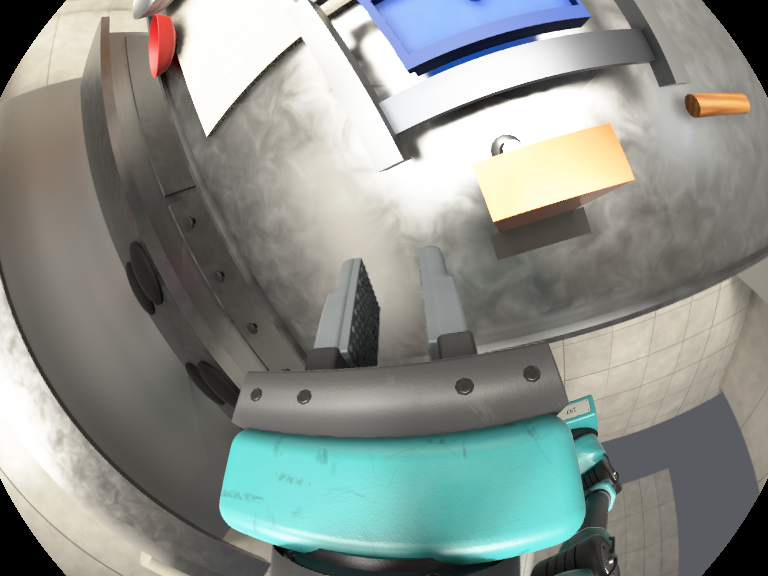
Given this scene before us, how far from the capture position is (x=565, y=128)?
223 millimetres

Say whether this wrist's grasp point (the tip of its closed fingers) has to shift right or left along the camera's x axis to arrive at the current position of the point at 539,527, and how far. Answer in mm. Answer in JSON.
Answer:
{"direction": "right", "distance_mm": 24}

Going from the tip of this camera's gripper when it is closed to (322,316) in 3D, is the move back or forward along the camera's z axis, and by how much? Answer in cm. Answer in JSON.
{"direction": "back", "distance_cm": 3.4}

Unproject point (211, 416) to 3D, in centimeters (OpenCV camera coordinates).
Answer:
(-105.7, 78.7, 120.0)

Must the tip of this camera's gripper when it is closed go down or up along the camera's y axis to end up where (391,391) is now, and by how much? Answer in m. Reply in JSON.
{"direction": "down", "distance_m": 0.030}

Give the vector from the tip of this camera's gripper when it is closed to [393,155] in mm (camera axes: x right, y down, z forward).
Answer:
(3, -125, 97)

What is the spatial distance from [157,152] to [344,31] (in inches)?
44.18

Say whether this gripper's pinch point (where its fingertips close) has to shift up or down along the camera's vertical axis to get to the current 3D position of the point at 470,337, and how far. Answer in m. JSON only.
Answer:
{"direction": "down", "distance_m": 0.018}

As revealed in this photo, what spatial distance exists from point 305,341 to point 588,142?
1.976 feet

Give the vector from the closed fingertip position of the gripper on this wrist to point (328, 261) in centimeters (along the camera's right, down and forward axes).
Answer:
(-10.3, -4.3, 31.1)

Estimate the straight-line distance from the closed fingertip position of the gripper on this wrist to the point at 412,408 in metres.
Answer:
0.081

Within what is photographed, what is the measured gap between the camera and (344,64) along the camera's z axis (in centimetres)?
19.0

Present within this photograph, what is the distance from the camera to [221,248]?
1.010m

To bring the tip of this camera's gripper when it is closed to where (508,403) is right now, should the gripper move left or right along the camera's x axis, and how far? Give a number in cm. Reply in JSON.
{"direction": "right", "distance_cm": 2.3}

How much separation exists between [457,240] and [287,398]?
12.94 inches

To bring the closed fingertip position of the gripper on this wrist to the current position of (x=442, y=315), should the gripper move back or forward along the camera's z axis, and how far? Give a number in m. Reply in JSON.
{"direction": "back", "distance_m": 0.048}

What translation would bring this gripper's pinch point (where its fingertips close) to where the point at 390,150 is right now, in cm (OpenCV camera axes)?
(0.0, -13.0, 9.6)

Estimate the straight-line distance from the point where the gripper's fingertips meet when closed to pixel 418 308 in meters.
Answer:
0.304

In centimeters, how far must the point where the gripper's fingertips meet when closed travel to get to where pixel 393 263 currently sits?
27.4

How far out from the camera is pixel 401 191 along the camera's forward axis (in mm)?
342
